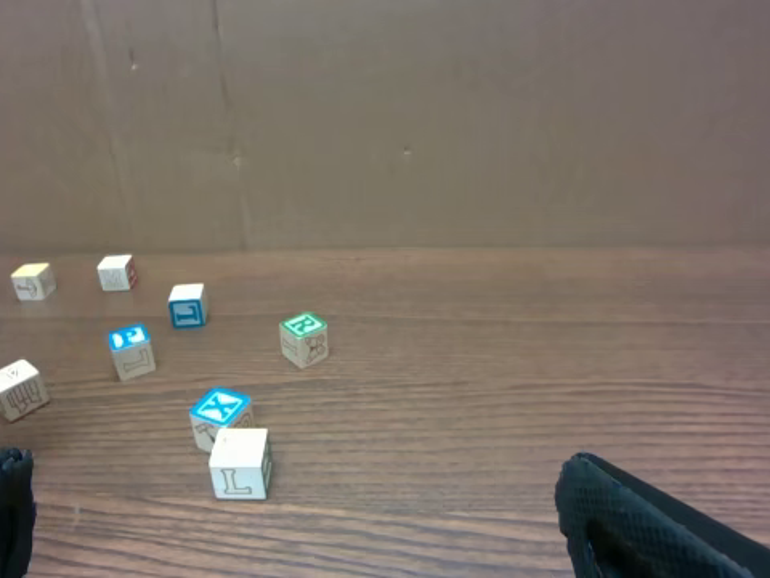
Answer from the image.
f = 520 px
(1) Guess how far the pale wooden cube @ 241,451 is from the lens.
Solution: Around 30.2 centimeters
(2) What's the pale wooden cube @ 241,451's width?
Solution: Around 3.5 centimeters
